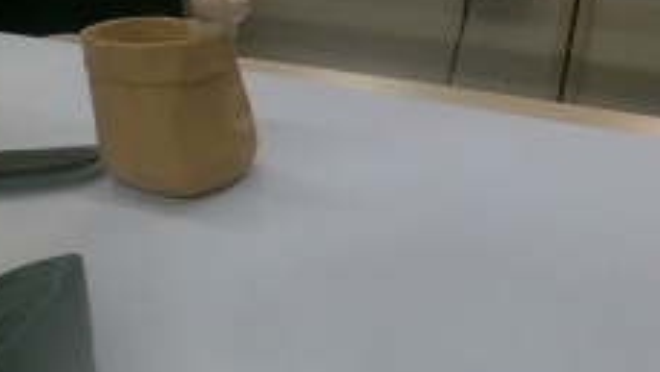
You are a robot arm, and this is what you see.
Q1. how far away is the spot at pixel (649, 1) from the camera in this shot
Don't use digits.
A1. one hundred thirty-four centimetres

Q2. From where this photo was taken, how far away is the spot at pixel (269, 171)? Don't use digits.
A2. thirty-five centimetres

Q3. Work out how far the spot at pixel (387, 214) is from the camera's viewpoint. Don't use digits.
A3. thirty centimetres

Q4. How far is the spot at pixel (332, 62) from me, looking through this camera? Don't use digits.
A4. one hundred seventy centimetres

